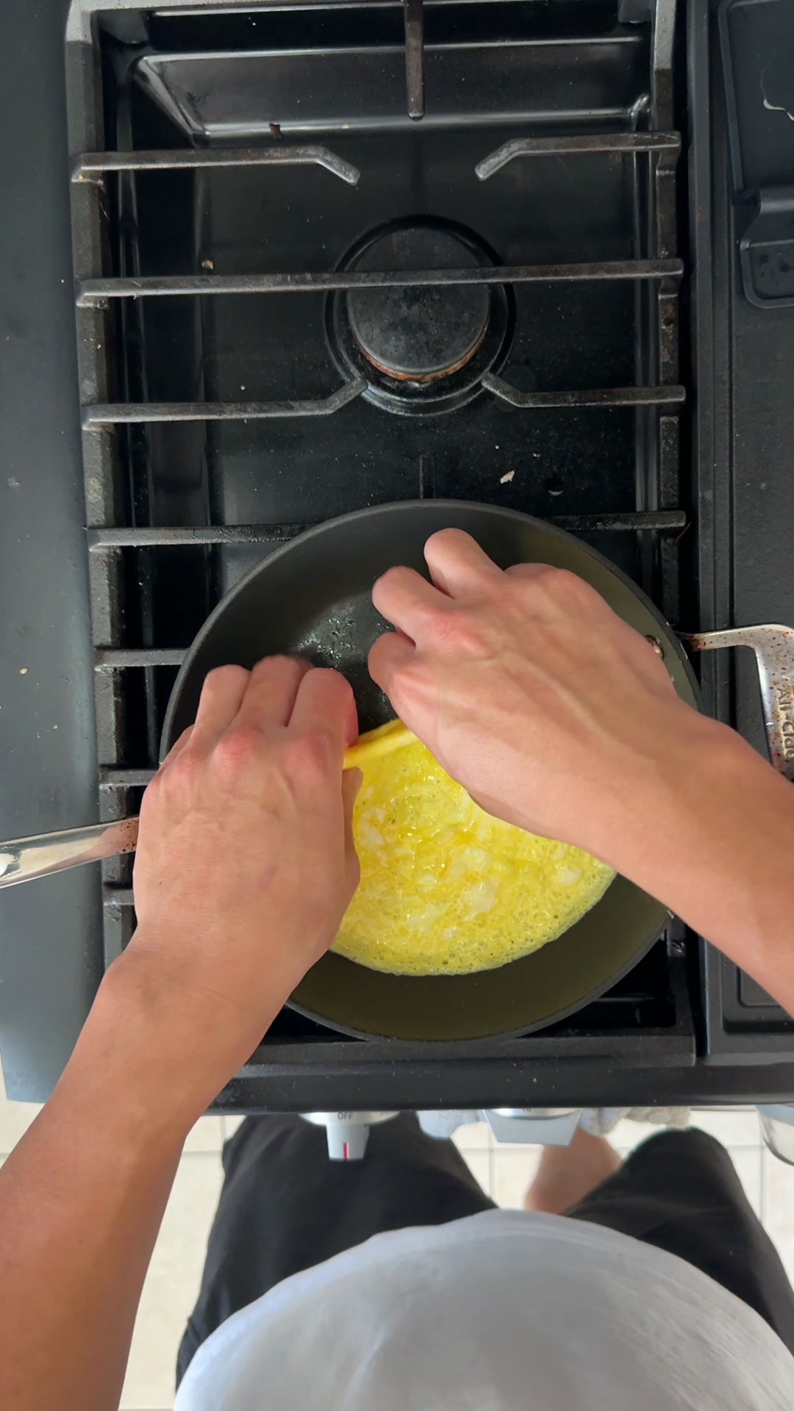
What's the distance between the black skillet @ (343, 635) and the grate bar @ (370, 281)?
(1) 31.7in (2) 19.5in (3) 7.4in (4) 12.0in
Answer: 3
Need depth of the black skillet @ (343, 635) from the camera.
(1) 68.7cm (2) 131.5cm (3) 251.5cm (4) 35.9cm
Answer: 1
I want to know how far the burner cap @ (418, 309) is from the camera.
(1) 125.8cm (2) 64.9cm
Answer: 2
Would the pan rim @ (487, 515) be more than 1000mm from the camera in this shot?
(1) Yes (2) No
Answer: 2
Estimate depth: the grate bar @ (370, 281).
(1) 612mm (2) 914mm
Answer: 1
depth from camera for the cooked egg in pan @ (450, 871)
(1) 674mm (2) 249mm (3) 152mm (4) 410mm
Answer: 1
